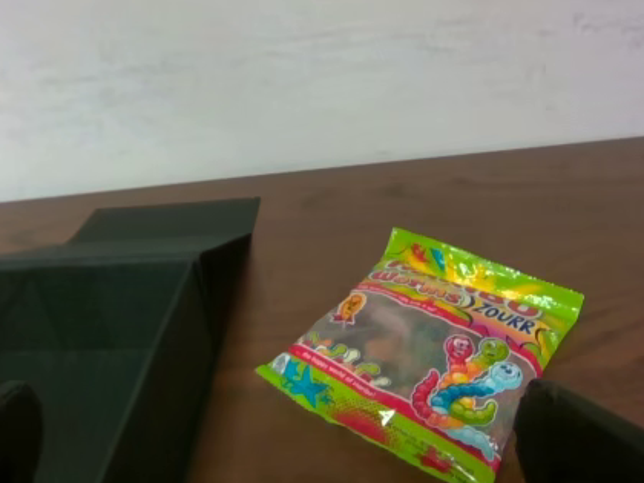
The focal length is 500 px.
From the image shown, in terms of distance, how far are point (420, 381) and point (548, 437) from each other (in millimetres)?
202

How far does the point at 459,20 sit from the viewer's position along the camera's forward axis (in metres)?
0.538

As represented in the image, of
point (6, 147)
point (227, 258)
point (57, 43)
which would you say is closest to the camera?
point (227, 258)

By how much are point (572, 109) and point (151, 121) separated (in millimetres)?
488

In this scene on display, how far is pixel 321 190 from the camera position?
1.836 ft

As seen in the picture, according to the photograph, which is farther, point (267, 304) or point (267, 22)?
point (267, 22)

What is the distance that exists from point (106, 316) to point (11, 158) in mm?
381

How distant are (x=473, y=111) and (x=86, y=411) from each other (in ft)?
1.645

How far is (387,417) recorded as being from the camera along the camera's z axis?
0.269 metres

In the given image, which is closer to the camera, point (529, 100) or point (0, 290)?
point (0, 290)

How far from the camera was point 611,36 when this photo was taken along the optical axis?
55.5 centimetres

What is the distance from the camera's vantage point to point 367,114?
585mm

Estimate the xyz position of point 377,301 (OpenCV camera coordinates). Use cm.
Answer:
(3.7, 4.0, 34.1)

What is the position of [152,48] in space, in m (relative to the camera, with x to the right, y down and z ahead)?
(-0.189, -0.215, 0.535)

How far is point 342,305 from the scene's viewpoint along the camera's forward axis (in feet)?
1.123

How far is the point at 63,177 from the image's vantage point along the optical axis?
606 mm

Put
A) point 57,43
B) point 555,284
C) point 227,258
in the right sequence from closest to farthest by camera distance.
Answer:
point 555,284, point 227,258, point 57,43

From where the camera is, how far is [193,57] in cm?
54.3

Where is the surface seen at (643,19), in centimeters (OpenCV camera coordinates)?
(33.2, -23.2, 54.8)

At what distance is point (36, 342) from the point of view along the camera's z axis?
0.353 metres

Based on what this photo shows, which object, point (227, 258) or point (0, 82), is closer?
point (227, 258)

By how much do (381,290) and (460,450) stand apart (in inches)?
4.87

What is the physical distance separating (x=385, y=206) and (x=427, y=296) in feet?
0.617
